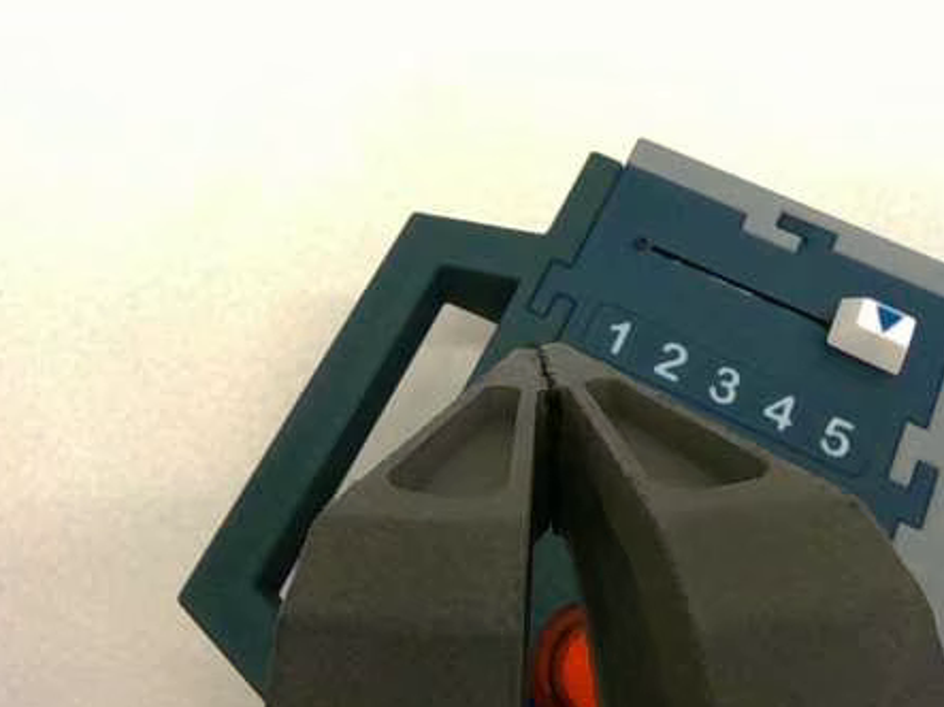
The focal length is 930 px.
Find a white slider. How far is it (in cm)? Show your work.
Position in the image: (874, 333)
Edges: (836, 315), (907, 348)
Span in the image = √((907 − 836)² + (348 − 315)²) = 78 px
Actual span ≈ 1.8 cm
Depth = focal length × actual span / span in the image = 930 × 1.8 / 78 = 21.5 cm
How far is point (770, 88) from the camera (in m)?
0.385
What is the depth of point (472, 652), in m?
0.069
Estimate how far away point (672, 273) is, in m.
0.253
